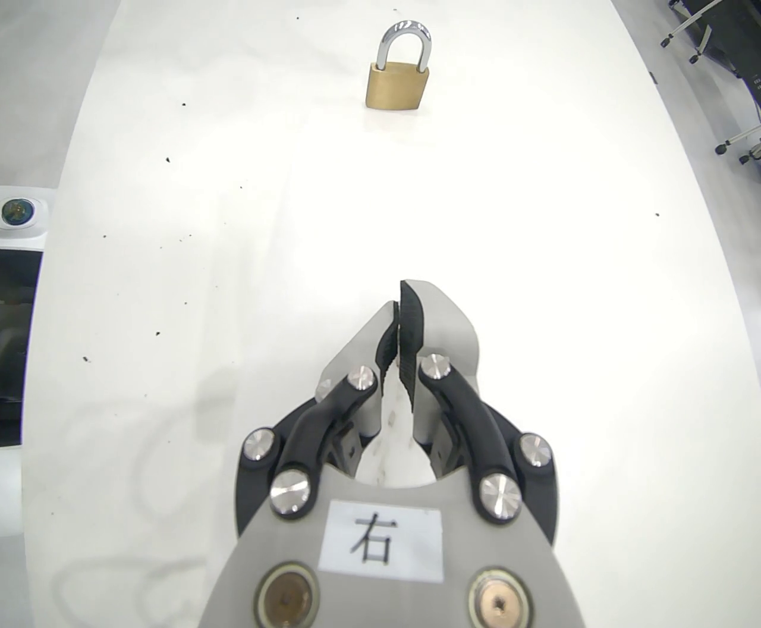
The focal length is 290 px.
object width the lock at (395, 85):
0.04 m
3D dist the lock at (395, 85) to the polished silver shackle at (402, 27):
0.04 m
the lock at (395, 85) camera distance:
0.21 m
